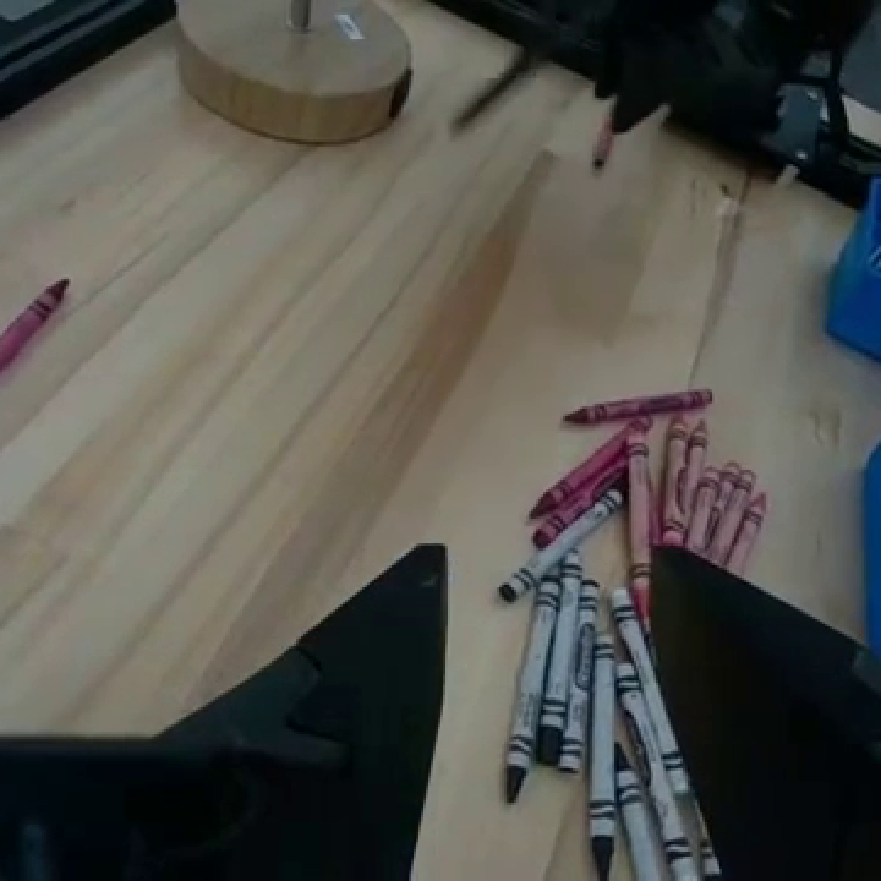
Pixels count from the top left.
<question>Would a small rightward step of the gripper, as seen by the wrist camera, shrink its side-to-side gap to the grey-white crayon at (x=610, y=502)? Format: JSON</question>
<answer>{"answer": "yes"}</answer>
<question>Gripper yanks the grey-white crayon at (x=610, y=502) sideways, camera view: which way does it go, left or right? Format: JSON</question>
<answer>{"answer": "left"}</answer>
